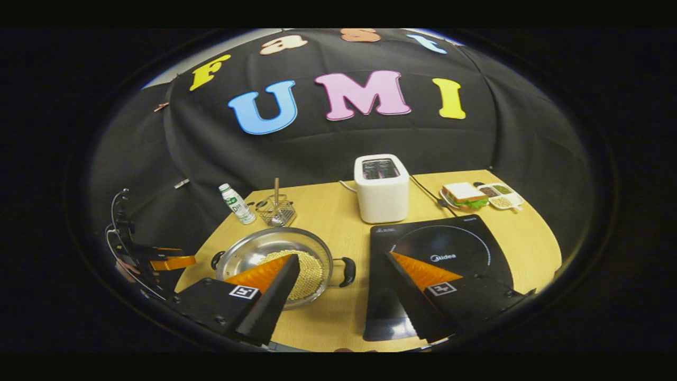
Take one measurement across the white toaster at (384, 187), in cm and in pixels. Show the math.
True span ~ 12.4 cm
Opposite edges: (356, 190), (409, 186)
Span in the image = sqrt((409 - 356)**2 + (190 - 186)**2) = 53 px
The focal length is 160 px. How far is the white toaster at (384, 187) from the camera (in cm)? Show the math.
Distance = focal length * true span / span in the image = 160 * 12.4 / 53 = 37.4 cm
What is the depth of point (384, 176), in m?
0.369
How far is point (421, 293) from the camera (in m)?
0.071
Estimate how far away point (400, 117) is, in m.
0.589
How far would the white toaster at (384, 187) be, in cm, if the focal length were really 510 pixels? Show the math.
Distance = focal length * true span / span in the image = 510 * 12.4 / 53 = 119.3 cm
